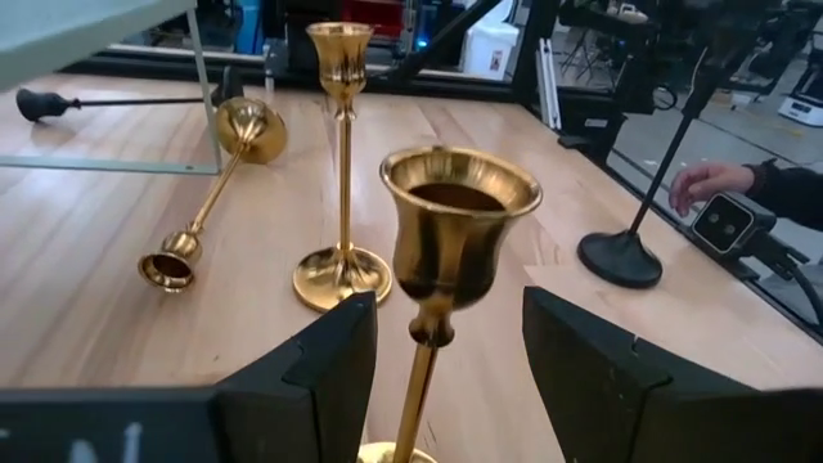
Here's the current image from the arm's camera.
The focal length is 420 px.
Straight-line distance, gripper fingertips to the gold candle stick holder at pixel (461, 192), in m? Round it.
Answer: Roughly 0.03 m.
